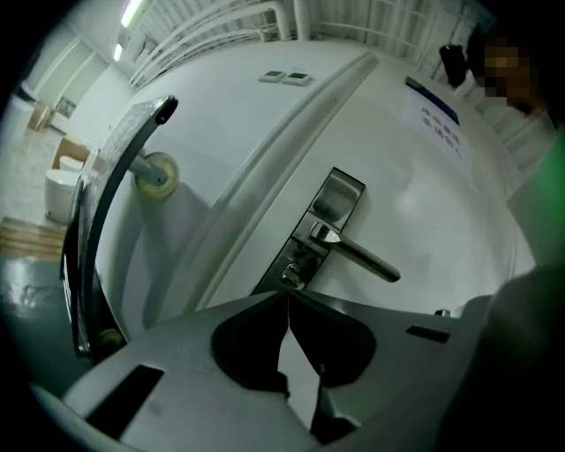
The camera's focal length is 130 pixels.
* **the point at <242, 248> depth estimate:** 23.4 centimetres
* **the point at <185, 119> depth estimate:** 37.9 centimetres
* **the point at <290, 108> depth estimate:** 29.5 centimetres
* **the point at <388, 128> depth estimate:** 23.0 centimetres
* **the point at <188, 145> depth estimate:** 34.0 centimetres
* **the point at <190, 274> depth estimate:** 24.5 centimetres
